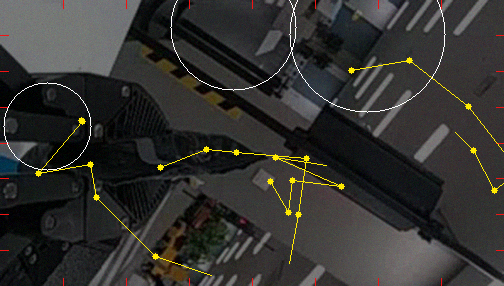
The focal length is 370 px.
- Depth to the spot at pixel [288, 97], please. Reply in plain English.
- The camera's distance to the spot at pixel [288, 97] comes out to 39.1 feet.
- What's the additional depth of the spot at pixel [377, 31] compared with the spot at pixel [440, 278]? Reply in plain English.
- From the viewpoint, the spot at pixel [377, 31] is farther than the spot at pixel [440, 278] by approximately 28.1 feet.
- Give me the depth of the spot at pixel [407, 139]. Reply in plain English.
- The camera's distance to the spot at pixel [407, 139] comes out to 15.7 feet.
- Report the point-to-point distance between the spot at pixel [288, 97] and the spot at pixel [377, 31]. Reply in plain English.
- The spot at pixel [288, 97] and the spot at pixel [377, 31] sit about 11.2 feet from each other.
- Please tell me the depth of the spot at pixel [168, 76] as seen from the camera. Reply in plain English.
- The spot at pixel [168, 76] lies at roughly 8.1 feet from the camera.
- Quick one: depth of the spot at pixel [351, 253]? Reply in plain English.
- The camera's distance to the spot at pixel [351, 253] comes out to 8.2 feet.
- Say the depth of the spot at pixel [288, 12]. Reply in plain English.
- The camera is separated from the spot at pixel [288, 12] by 21.1 feet.
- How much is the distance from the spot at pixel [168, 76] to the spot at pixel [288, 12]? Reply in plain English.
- A straight line from the spot at pixel [168, 76] to the spot at pixel [288, 12] would be 14.8 feet long.
